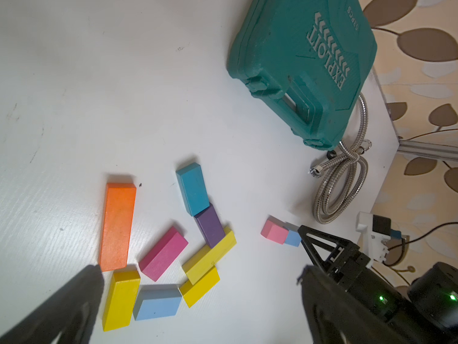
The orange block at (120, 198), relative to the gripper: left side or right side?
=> Left.
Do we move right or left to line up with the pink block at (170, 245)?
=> For the pink block at (170, 245), it's left.
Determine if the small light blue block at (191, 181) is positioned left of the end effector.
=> yes
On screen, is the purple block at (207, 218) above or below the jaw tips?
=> The purple block at (207, 218) appears above the jaw tips in the frame.
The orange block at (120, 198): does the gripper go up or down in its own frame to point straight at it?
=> To aim directly at the orange block at (120, 198), the end effector must shift, in its own frame, down.
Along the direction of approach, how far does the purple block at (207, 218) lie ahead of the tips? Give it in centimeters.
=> Still 15.7 cm.
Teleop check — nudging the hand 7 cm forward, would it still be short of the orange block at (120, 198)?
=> yes
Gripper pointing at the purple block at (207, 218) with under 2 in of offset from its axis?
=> no
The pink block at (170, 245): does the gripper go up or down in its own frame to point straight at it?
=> In the end effector's frame, pointing straight at the pink block at (170, 245) requires the gripper to move down.
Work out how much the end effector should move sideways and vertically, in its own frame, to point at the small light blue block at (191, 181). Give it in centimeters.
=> It's 1.3 cm left and 4.9 cm down in the gripper's frame.
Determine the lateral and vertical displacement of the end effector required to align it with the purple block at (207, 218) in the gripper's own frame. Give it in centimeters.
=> Aligning the claw with the purple block at (207, 218) in the gripper's frame takes 0.7 cm right and 10.8 cm down.
